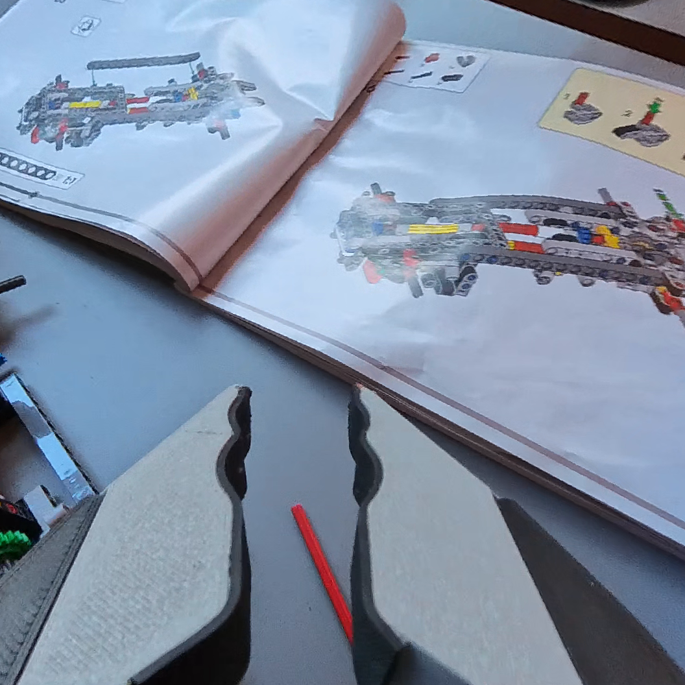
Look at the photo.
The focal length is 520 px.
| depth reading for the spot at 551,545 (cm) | 8.3 |
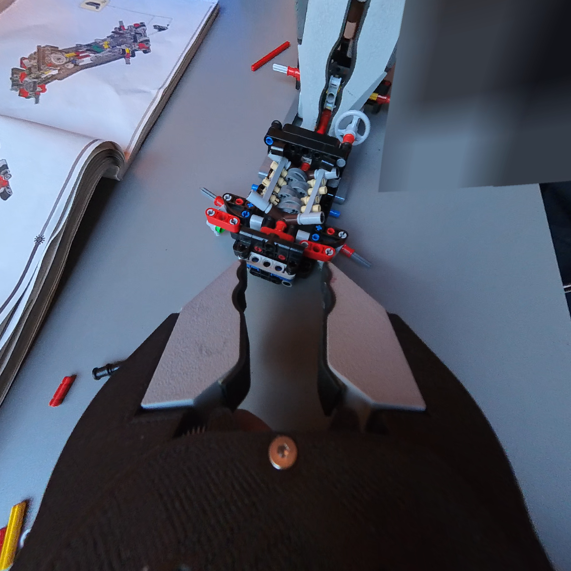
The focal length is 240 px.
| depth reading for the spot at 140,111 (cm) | 21.0 |
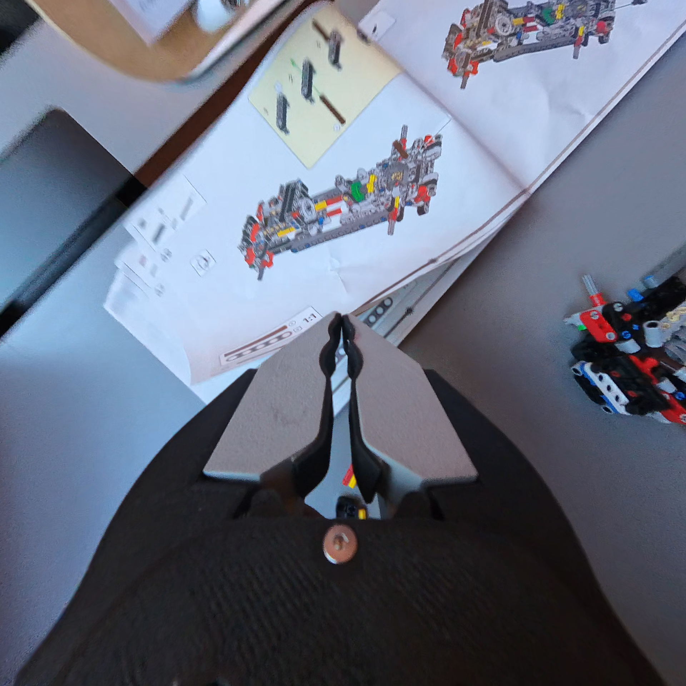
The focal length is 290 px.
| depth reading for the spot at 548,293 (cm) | 21.3 |
